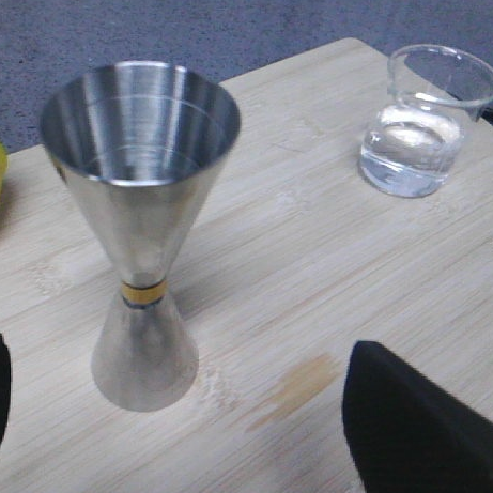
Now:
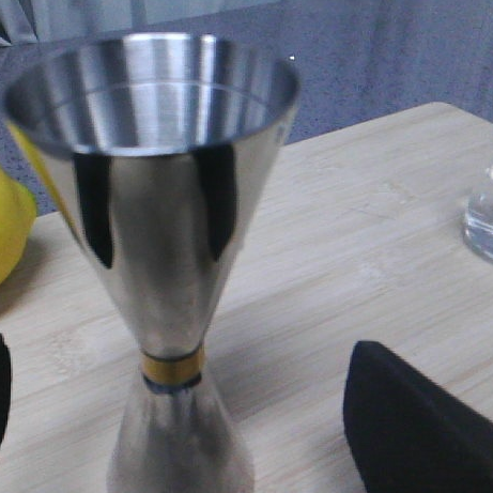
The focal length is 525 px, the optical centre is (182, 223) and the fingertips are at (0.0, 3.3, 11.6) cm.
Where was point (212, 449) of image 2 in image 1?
[170, 342]
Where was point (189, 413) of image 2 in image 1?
[156, 320]
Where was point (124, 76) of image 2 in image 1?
[116, 91]
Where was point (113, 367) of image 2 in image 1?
[87, 286]
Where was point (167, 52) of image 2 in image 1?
[149, 76]
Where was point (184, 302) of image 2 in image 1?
[155, 254]
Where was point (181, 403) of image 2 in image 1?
[150, 314]
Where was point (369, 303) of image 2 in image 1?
[283, 224]
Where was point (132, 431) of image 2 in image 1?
[112, 334]
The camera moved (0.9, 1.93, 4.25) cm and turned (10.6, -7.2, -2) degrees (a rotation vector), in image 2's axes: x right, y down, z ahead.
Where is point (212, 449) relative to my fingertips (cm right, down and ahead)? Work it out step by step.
Same point in image 1: (170, 342)
Lens distortion: small
With the camera's turn undone = (170, 342) rotated by (-10.6, 7.2, 2) degrees = (231, 451)
Disparity in x = 231 - 212 = 19 px
Pixels from centre = 231 - 182 = 49 px
Depth = (focal length × move right - pixels from centre × move ahead) / disparity = (525 × 0.9 - 49 × 4.25) / 19 = (472.5 - 208.25) / 19 = 264.25 / 19 = 13.9 cm
Right of the camera = (x - centre x) × depth / focal length = (212 - 182) × 13.9 / 525 = 0.8 cm
Down from the camera = (y - centre y) × depth / focal length = (449 - 223) × 13.9 / 525 = 6.0 cm
From the fingertips = (right, down, depth) - fingertips = (0.8, 6.0, 13.9) - (0.0, 3.3, 11.6) = (0.8, 2.7, 2.3) cm
Would closing now pinch that exact spot? no
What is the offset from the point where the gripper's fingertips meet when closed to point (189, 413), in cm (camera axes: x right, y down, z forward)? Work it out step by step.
Same point in image 1: (156, 320)
Lens distortion: small
With the camera's turn undone = (156, 320) rotated by (-10.6, 7.2, 2) degrees = (217, 426)
Disparity in x = 217 - 189 = 28 px
Pixels from centre = 217 - 182 = 35 px
Depth = (focal length × move right - pixels from centre × move ahead) / disparity = (525 × 0.9 - 35 × 4.25) / 28 = (472.5 - 148.75) / 28 = 323.75 / 28 = 11.6 cm
Right of the camera = (x - centre x) × depth / focal length = (189 - 182) × 11.6 / 525 = 0.2 cm
Down from the camera = (y - centre y) × depth / focal length = (413 - 223) × 11.6 / 525 = 4.2 cm
From the fingertips = (right, down, depth) - fingertips = (0.2, 4.2, 11.6) - (0.0, 3.3, 11.6) = (0.2, 0.9, 0.0) cm
Would closing now pinch that exact spot? yes
